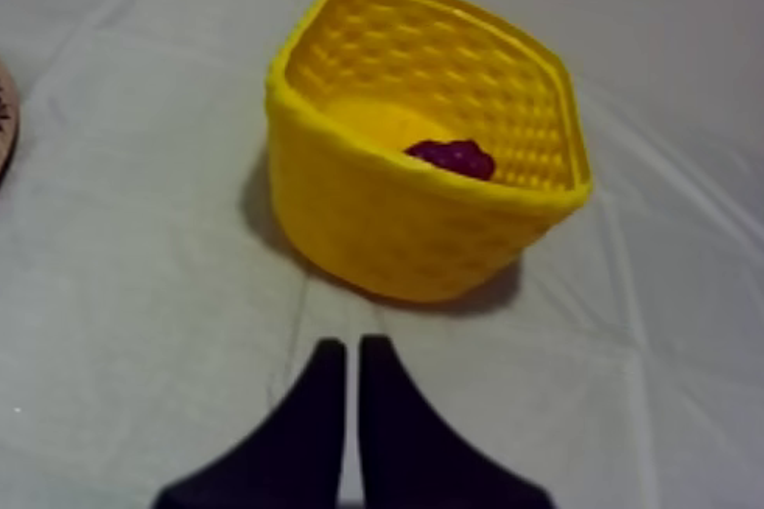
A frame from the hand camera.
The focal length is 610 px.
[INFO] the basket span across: 6 in.
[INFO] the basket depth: 12 in.
